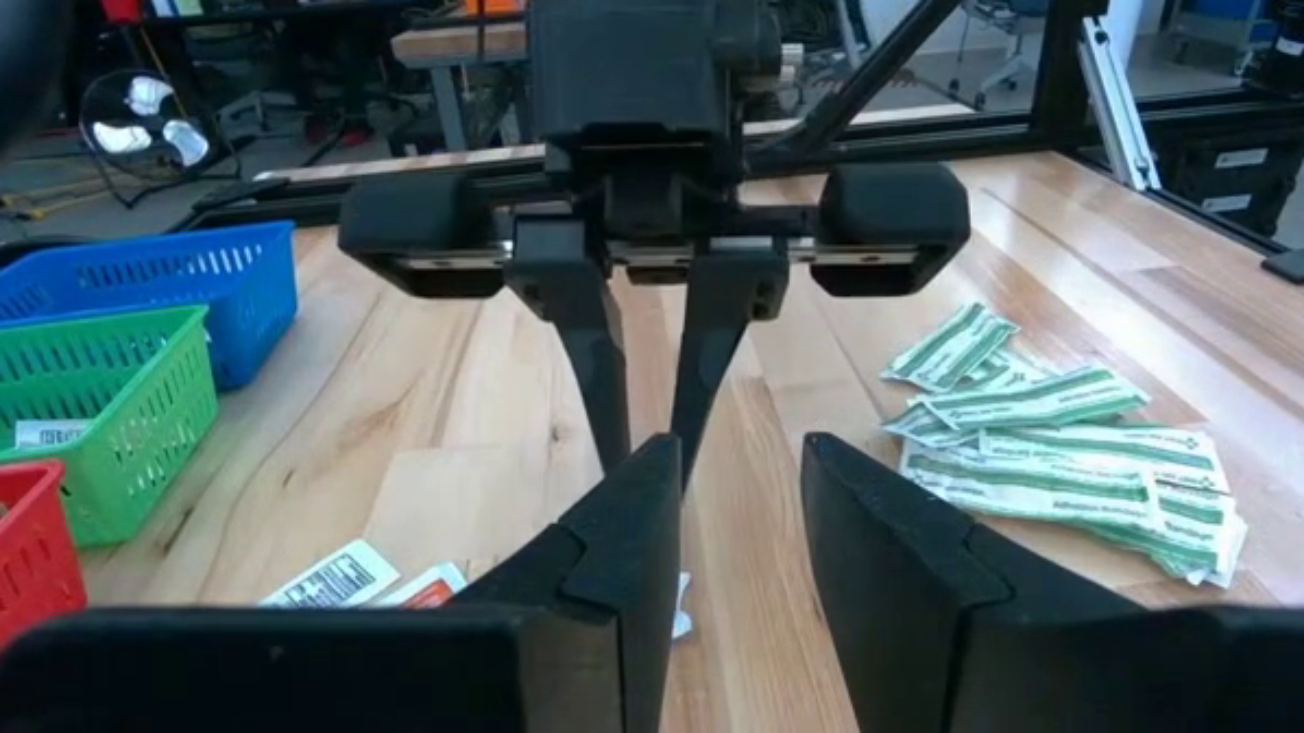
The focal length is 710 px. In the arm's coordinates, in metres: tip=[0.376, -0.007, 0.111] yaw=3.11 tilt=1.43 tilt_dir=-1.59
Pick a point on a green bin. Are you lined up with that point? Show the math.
Green bin: at (57, 376)
Where the gripper would land if lowered vertically: below the image
Gap right in the image: about -0.321 m
Gap up in the image: about 0.204 m
Image right, in the arm's axes = (cos(yaw), sin(yaw)) = (cos(3.11), sin(3.11)) = (-1.000, 0.032)
Image up, in the arm's axes = (-sin(yaw), cos(yaw)) = (-0.032, -1.000)
Move = gap right * image right + gap up * image up = -0.321 * (-1.000, 0.032) + 0.204 * (-0.032, -1.000) = (0.314, -0.214) m
New position = tip + move = (0.376, -0.007) + (0.314, -0.214) = (0.690, -0.221) m
Length of the move = sqrt(0.314^2 + (-0.214)^2) = 0.380 m
Lined up (within 0.02 m)? 0.380 >= 0.02, so no
